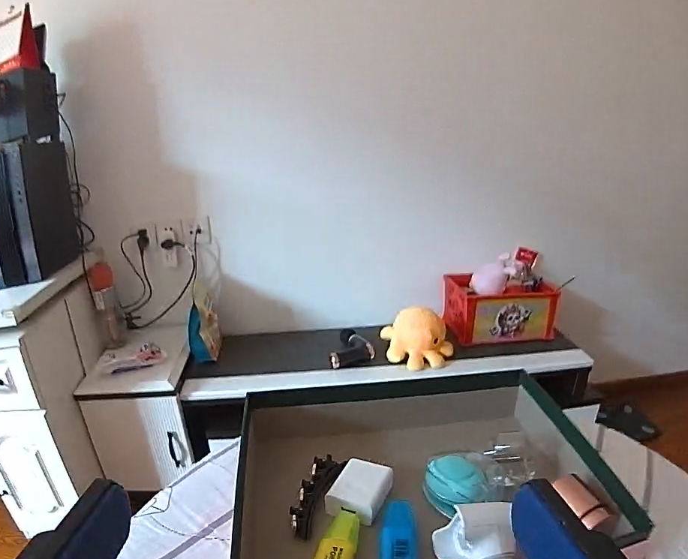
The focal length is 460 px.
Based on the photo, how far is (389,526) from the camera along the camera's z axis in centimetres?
29.4

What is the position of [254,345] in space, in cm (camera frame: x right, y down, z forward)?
(-26.7, 19.5, 135.7)

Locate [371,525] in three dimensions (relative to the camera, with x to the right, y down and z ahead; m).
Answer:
(0.022, 0.182, 0.309)

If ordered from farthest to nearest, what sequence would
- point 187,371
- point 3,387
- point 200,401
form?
point 187,371
point 200,401
point 3,387

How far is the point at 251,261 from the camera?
55.05 inches

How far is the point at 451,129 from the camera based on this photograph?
54.08 inches

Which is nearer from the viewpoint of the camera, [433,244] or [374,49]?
[374,49]

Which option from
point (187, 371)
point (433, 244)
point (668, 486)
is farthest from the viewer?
point (433, 244)

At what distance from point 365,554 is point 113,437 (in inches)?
41.37

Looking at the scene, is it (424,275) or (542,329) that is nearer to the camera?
(542,329)

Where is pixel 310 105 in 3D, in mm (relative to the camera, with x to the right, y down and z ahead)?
(-91, -520, 1307)

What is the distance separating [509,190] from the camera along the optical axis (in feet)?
4.743

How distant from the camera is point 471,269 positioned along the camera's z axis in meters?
1.497

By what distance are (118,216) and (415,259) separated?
940 mm

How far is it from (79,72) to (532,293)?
1546 mm

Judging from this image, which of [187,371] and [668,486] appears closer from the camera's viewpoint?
[668,486]

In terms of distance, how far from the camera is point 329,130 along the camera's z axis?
1.333 meters

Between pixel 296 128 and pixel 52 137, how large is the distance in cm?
71.5

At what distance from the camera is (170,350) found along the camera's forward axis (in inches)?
48.23

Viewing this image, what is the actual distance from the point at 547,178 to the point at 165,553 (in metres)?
1.537

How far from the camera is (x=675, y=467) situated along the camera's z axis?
0.342m

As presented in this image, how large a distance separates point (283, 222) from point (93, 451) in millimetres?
872

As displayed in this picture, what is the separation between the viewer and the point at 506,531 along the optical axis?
0.835 ft
